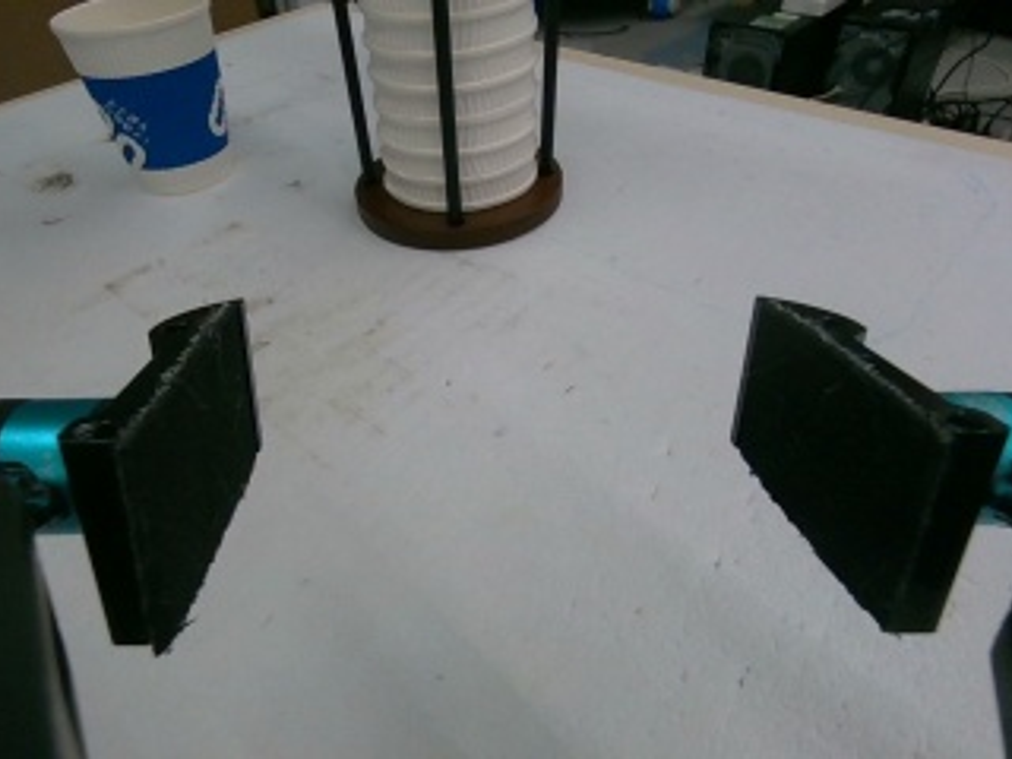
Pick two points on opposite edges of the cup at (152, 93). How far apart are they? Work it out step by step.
Physical size ≈ 6.3 cm
Edges: (98, 104), (219, 81)
Size in pixels = sqrt((219 - 98)^2 + (104 - 81)^2) = 123 px
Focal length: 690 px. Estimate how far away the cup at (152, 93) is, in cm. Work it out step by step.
Depth = focal length * physical size / size in pixels = 690 * 6.3 / 123 = 35.3 cm
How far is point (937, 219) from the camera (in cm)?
31.2
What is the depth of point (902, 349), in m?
0.250
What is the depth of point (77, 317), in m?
0.310
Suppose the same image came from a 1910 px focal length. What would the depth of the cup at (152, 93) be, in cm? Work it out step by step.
Depth = focal length * physical size / size in pixels = 1910 * 6.3 / 123 = 97.8 cm
